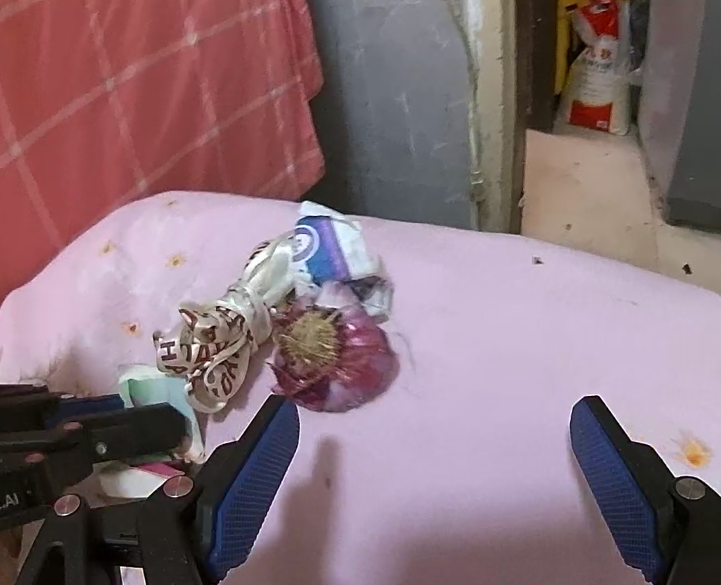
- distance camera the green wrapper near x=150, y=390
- Somewhere near 16.0 cm.
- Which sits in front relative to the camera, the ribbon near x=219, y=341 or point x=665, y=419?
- Point x=665, y=419.
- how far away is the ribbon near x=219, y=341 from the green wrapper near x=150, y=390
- Just about 4.1 cm.
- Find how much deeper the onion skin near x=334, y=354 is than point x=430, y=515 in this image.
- 3.2 cm farther.
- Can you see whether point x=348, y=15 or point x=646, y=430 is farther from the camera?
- Point x=348, y=15 is further.
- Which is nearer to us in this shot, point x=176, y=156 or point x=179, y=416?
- It looks like point x=179, y=416 is nearer.
